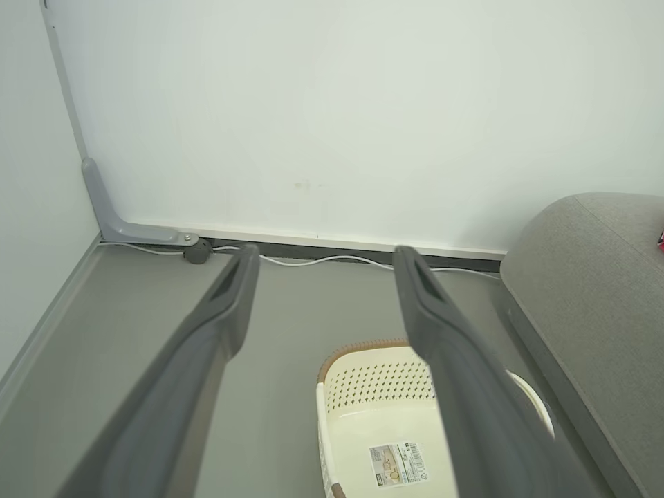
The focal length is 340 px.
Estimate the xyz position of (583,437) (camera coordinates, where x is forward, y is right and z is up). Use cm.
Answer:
(52.2, 38.0, -28.5)

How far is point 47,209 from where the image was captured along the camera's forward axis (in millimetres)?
450

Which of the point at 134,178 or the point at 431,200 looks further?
the point at 431,200

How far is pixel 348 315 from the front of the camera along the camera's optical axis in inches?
25.98

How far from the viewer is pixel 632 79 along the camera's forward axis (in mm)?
581

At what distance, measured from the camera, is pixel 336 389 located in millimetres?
468

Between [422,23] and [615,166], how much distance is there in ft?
1.671

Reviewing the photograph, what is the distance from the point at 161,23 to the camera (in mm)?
448

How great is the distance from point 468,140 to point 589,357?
0.395 m

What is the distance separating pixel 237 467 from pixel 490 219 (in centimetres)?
66.3

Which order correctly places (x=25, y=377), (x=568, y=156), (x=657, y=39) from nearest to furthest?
1. (x=25, y=377)
2. (x=657, y=39)
3. (x=568, y=156)

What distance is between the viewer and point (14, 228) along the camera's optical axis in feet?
1.282

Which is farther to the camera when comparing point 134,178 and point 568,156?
point 568,156

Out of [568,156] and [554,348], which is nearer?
[554,348]

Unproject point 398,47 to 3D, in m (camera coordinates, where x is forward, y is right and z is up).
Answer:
(0.513, 0.101, 0.308)

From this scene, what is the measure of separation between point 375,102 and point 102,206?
51.1 cm

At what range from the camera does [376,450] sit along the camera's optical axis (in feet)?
1.586

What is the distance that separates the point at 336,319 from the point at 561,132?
0.546 meters

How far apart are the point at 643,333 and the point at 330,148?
0.514 m

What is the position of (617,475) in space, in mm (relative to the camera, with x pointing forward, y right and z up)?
(448, 375, -298)

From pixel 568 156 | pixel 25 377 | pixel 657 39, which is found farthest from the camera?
pixel 568 156

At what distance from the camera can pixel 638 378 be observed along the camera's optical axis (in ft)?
1.399

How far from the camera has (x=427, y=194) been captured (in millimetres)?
693
